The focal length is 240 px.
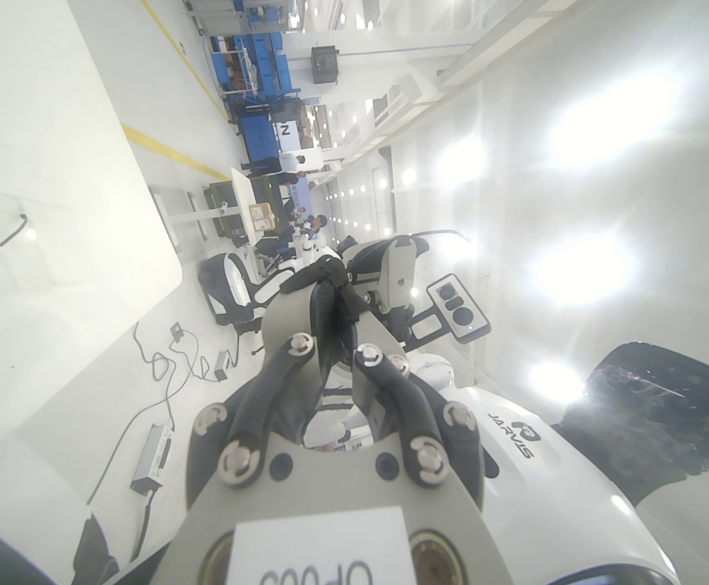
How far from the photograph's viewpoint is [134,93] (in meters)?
1.879

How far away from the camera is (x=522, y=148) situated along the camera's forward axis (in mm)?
3625

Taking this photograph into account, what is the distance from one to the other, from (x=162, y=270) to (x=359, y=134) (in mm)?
7441

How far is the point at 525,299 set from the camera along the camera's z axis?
3800mm

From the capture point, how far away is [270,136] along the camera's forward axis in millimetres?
5720

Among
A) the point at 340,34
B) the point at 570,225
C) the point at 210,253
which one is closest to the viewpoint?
the point at 210,253

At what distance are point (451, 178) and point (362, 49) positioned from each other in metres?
3.245

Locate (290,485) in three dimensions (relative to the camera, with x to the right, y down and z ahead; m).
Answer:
(-0.013, 0.048, 0.061)

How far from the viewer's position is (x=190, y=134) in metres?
2.835

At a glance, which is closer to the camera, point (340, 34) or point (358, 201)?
point (340, 34)

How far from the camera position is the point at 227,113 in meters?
5.125

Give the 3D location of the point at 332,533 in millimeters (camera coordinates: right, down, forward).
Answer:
(-2, 51, 52)

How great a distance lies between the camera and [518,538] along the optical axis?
10.89 inches

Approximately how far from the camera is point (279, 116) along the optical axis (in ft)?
18.839

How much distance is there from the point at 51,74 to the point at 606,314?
445.9 centimetres

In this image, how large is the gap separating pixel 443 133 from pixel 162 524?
6408 millimetres

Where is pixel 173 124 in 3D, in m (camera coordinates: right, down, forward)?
(-1.664, -1.646, 2.448)

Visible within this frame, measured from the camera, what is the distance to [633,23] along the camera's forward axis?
2.524 meters

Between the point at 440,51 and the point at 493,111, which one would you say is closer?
the point at 493,111

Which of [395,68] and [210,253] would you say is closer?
[210,253]

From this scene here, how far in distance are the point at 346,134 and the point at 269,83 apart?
2.315 metres

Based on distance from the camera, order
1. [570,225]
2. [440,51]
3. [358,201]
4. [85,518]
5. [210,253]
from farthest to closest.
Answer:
[358,201]
[440,51]
[570,225]
[210,253]
[85,518]

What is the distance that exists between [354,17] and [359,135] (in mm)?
2145
